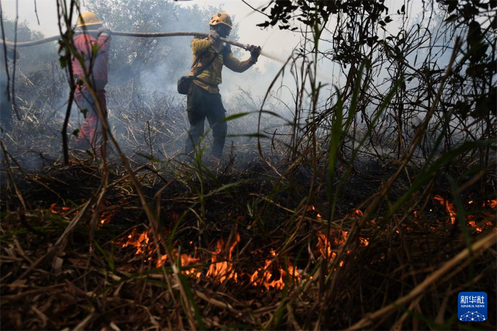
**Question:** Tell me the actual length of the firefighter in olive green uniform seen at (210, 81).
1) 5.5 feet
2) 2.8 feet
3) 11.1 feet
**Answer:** 1) 5.5 feet

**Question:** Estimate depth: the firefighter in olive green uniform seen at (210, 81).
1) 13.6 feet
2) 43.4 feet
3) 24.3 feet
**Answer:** 1) 13.6 feet

